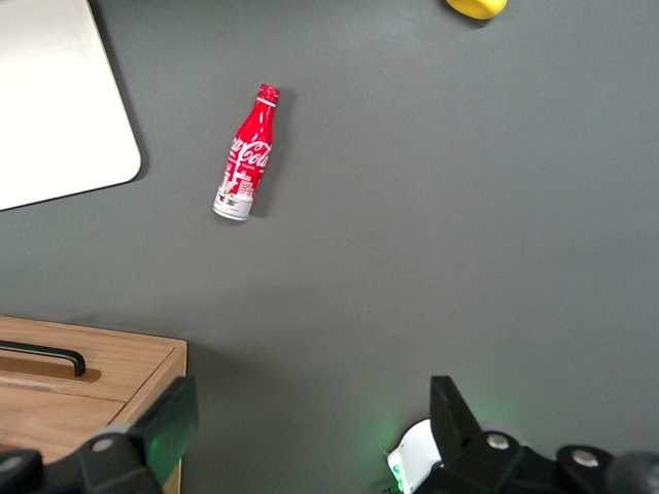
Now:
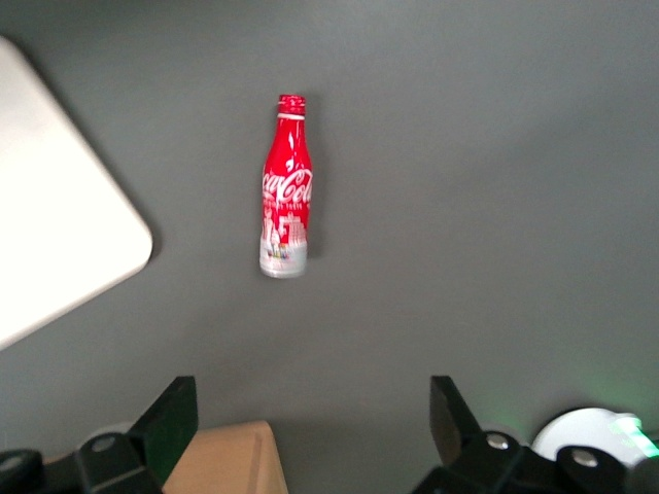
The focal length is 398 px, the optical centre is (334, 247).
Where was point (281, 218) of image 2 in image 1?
[236, 173]
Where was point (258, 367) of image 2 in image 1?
[191, 292]
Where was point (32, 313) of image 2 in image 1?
[35, 191]
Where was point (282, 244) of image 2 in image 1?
[231, 193]
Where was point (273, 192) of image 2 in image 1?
[236, 152]
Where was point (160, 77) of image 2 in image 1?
[182, 48]
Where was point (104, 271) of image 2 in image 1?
[98, 176]
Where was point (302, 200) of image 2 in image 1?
[255, 164]
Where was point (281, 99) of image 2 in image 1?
[261, 87]
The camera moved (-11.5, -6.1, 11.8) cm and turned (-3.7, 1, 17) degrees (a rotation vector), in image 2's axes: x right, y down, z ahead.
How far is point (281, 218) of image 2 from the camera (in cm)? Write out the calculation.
Match in image 1: (236, 173)
Lens distortion: small
With the camera's turn undone = (236, 173) rotated by (3.7, -1, -17) degrees = (206, 180)
Disparity in x = 206 - 281 = -75 px
Pixels from centre = 206 - 334 = -128 px
Depth = (focal length * move right - pixels from centre * move ahead) / disparity = (398 * (-11.5) - (-128) * 11.8) / (-75) = (-4577 - (-1510.4)) / (-75) = -3066.6 / (-75) = 40.9 cm
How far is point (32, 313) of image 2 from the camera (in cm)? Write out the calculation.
Match in image 1: (35, 191)
Lens distortion: small
With the camera's turn undone = (35, 191) rotated by (3.7, -1, -17) degrees = (16, 257)
Disparity in y = 257 - 313 = -56 px
Pixels from centre = 257 - 247 = 10 px
Depth = (focal length * move down - pixels from centre * move ahead) / disparity = (398 * (-6.1) - 10 * 11.8) / (-56) = (-2427.8 - 118) / (-56) = -2545.8 / (-56) = 45.5 cm
